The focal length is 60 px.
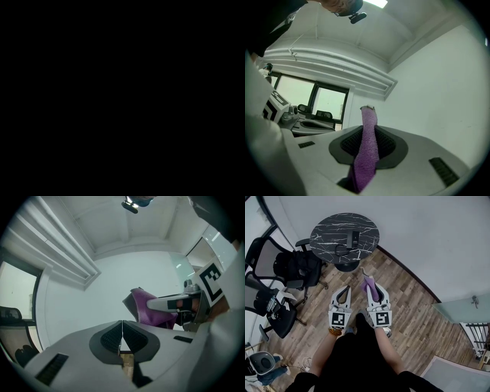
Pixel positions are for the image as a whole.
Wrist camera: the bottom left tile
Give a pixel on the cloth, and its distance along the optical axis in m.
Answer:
(151, 309), 0.142 m

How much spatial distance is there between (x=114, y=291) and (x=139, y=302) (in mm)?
1089

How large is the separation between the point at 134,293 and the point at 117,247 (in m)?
2.133

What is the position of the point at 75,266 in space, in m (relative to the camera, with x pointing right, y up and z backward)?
(-1.011, 0.571, -0.972)

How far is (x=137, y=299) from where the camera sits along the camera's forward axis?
6.44 inches

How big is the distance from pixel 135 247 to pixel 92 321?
239.5 cm

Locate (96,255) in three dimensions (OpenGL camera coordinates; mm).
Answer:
(-915, 1307, -1691)

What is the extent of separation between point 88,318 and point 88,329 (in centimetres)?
146.2

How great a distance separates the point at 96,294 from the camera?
1.286m

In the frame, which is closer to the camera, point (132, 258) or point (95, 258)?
point (132, 258)

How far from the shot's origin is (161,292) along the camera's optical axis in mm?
1067

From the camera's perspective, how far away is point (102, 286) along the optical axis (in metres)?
1.305

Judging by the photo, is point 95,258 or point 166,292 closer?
point 166,292

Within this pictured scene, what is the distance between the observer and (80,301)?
3.926 feet

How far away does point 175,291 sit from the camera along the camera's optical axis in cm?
102.7

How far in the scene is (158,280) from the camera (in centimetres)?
112.3

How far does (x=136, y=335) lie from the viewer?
0.068 m

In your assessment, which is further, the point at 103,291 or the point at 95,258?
the point at 95,258
